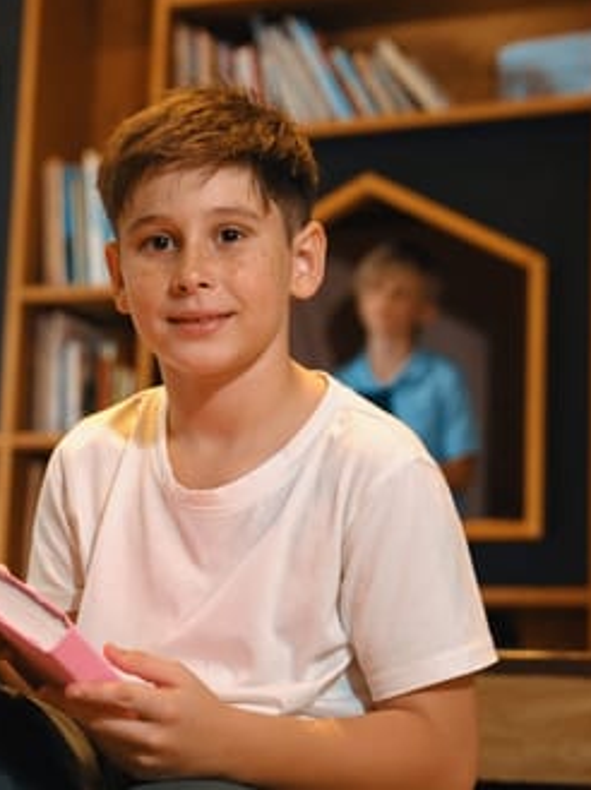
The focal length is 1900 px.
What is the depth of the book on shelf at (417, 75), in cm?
355.3
